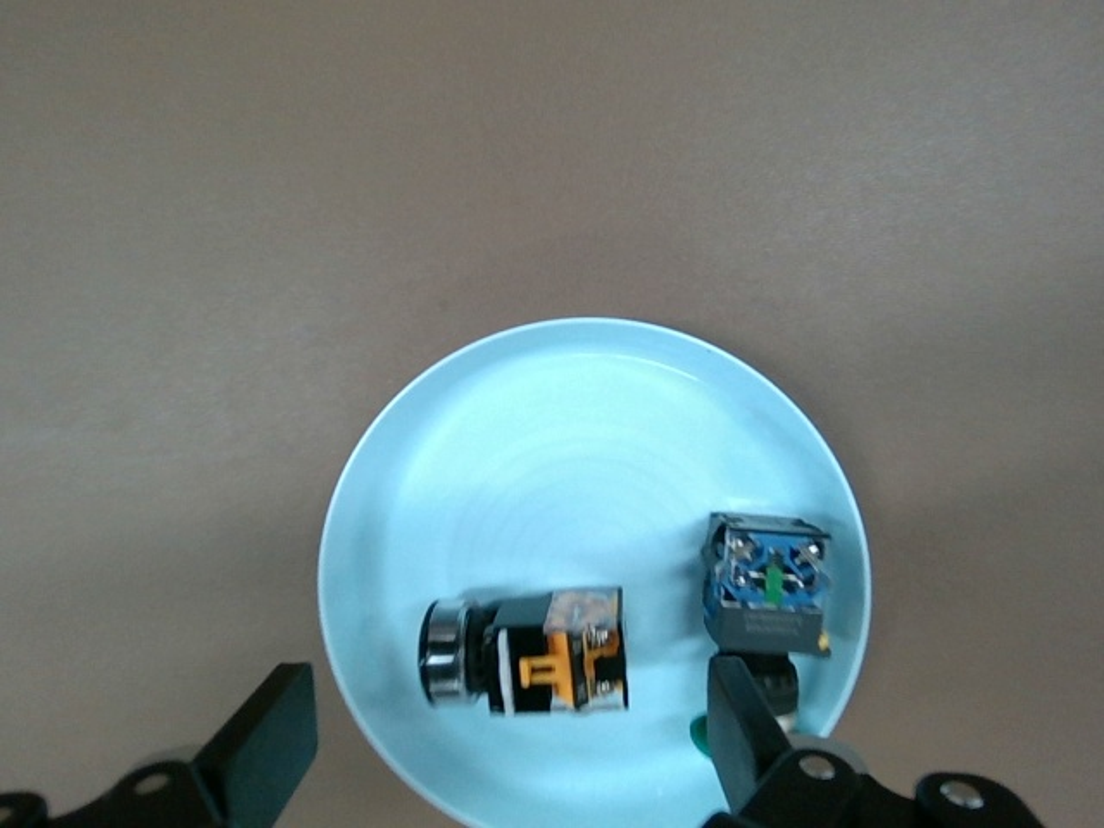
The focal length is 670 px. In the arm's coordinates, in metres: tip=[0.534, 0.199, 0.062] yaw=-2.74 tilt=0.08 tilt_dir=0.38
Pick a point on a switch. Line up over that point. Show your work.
Switch: pixel (526, 649)
Spot straight below the gripper: (545, 575)
Offset right in the picture: about -0.002 m
Offset up in the picture: about -0.013 m
Picture right, in the arm's axes = (cos(yaw), sin(yaw)) = (cos(-2.74), sin(-2.74)) = (-0.920, -0.391)
Picture up, in the arm's axes = (-sin(yaw), cos(yaw)) = (0.391, -0.920)
Move = offset right * picture right + offset up * picture up = -0.002 * (-0.920, -0.391) + (-0.013) * (0.391, -0.920) = (-0.003, 0.013) m
New position = tip + move = (0.534, 0.199) + (-0.003, 0.013) = (0.531, 0.212) m
Distance to move = sqrt((-0.003)^2 + 0.013^2) = 0.013 m
Lined up before the move (within 0.02 m)? 0.013 < 0.02, so yes
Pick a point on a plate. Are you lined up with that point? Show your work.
Plate: pixel (570, 447)
Spot straight below the gripper: (545, 575)
Offset right in the picture: about 0.010 m
Offset up in the picture: about 0.046 m
Picture right, in the arm's axes = (cos(yaw), sin(yaw)) = (cos(-2.74), sin(-2.74)) = (-0.920, -0.391)
Picture up, in the arm's axes = (-sin(yaw), cos(yaw)) = (0.391, -0.920)
Move = offset right * picture right + offset up * picture up = 0.010 * (-0.920, -0.391) + 0.046 * (0.391, -0.920) = (0.009, -0.046) m
New position = tip + move = (0.534, 0.199) + (0.009, -0.046) = (0.543, 0.153) m
Distance to move = sqrt(0.009^2 + (-0.046)^2) = 0.047 m
Lined up (within 0.02 m)? 0.047 >= 0.02, so no
